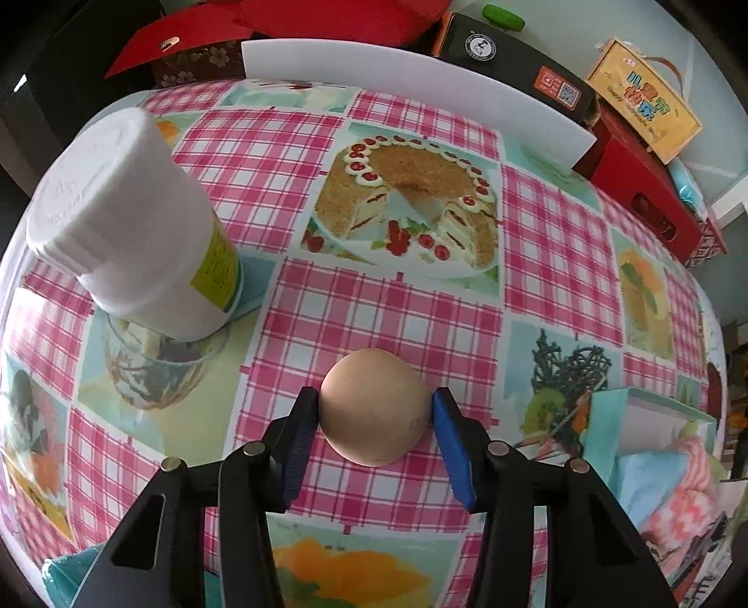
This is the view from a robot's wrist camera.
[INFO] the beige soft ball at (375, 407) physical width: 0.047 m.
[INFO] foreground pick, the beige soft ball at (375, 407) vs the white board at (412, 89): The beige soft ball.
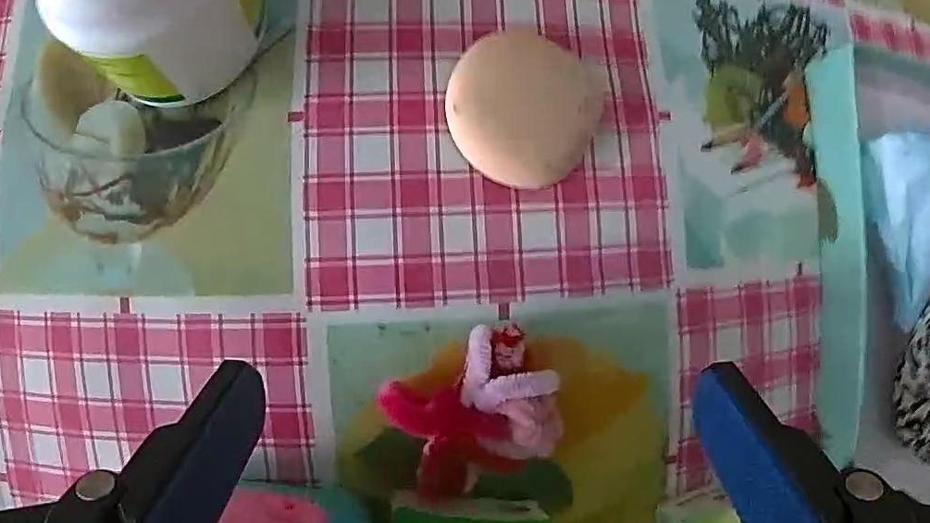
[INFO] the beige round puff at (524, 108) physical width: 0.050 m.
